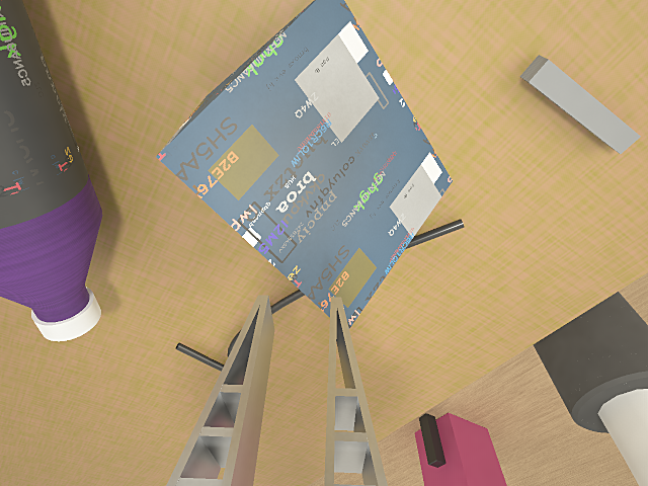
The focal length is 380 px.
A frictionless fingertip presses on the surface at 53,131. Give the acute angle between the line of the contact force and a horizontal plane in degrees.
1 deg
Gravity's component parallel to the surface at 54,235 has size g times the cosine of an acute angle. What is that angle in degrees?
32 deg
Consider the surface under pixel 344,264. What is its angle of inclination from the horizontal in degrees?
43 deg
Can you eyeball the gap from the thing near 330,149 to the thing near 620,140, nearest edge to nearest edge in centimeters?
4.6 centimetres
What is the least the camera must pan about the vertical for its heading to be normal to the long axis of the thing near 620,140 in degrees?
31 deg
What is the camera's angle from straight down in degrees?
37 deg
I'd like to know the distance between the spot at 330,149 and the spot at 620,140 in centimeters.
13.8 centimetres
